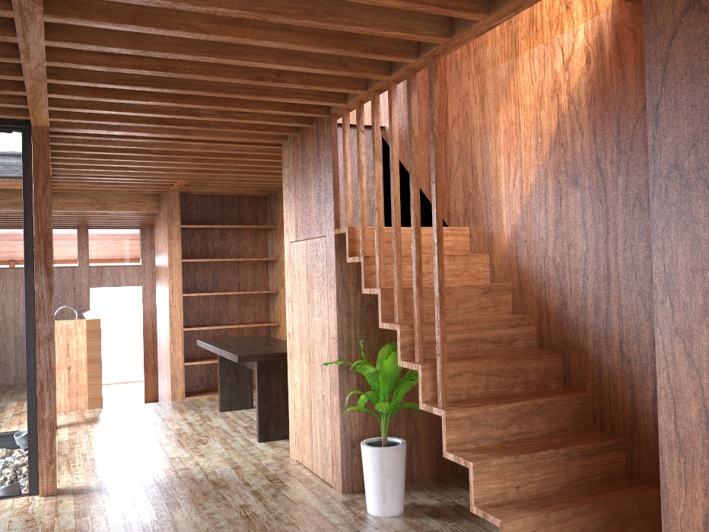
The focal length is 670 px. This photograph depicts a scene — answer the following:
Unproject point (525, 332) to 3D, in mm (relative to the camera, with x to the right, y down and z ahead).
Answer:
(918, 356, 3627)

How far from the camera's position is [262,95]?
12.0ft

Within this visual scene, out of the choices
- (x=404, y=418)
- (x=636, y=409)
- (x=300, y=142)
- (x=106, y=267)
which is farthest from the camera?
(x=106, y=267)

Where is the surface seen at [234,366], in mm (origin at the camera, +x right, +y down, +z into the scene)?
(-1192, 999, 6713)

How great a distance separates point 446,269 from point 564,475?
1.37m

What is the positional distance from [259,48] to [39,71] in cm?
103

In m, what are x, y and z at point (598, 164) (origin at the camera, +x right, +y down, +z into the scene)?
(1.16, -0.48, 3.21)

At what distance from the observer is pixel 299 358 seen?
4713 mm

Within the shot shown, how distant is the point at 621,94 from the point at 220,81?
191 cm

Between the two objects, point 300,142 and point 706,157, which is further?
point 300,142

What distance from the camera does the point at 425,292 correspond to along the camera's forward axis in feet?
11.9

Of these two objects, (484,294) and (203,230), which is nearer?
(484,294)

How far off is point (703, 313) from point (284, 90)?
259cm

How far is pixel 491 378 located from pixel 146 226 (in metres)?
7.45

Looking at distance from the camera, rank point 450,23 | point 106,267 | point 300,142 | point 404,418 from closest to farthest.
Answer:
point 450,23 < point 404,418 < point 300,142 < point 106,267

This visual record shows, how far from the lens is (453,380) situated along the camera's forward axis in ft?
10.5

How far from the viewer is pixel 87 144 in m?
4.80

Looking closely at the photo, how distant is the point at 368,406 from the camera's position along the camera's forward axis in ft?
13.6

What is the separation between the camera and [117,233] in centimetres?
959

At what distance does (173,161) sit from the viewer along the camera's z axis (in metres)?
5.59

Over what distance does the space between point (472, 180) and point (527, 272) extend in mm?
766

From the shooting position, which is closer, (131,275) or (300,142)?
(300,142)

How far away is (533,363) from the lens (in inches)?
134
